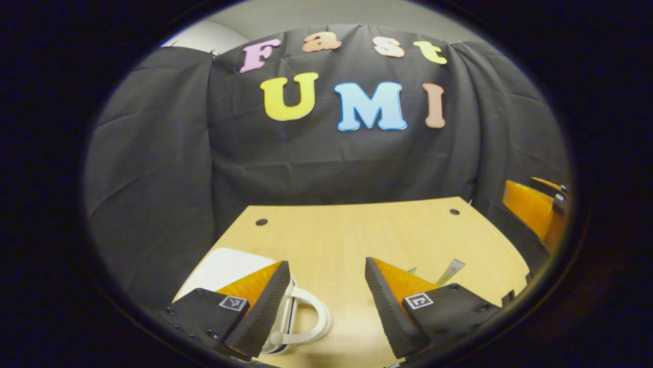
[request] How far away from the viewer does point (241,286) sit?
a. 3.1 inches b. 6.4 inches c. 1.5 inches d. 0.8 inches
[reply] a
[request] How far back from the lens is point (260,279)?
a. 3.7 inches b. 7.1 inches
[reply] a
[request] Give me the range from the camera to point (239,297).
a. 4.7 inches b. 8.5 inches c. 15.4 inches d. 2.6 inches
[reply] d
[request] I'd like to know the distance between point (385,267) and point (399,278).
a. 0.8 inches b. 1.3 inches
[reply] a
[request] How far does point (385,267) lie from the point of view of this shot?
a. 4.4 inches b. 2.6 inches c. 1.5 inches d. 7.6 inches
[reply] a
